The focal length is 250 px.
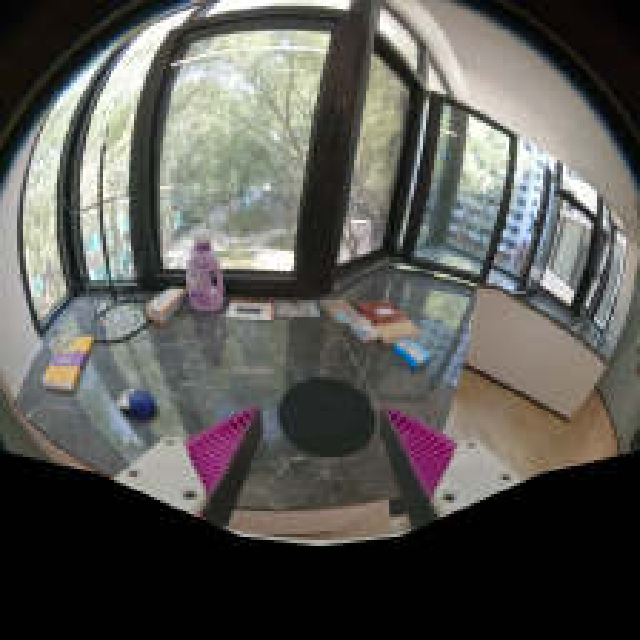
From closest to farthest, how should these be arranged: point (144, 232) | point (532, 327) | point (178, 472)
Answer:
1. point (178, 472)
2. point (144, 232)
3. point (532, 327)

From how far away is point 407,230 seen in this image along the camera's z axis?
1331 millimetres

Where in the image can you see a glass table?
[287, 358]

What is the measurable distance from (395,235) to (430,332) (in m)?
0.74

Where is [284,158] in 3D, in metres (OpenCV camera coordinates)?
(-0.119, -0.531, 0.697)

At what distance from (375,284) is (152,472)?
3.836ft

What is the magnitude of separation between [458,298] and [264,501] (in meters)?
1.27

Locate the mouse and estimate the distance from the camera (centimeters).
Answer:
[138,407], 40.3 centimeters

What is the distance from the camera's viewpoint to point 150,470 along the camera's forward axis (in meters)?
0.07

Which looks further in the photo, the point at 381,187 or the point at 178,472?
the point at 381,187

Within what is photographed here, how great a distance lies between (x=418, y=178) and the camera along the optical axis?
1.16m

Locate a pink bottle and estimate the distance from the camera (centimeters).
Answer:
(207, 275), 72.0 centimeters

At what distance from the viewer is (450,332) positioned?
887 mm

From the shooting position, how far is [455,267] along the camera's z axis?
142.0cm

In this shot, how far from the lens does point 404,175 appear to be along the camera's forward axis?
45.63 inches

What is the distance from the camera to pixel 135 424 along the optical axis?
1.291 ft

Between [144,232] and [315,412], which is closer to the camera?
[315,412]

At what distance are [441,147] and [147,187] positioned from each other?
1.43 meters

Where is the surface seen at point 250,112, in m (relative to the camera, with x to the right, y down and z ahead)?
(-0.231, -0.677, 0.577)

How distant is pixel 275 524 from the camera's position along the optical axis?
0.35 m

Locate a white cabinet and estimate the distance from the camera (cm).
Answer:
[532, 350], 160.2 cm
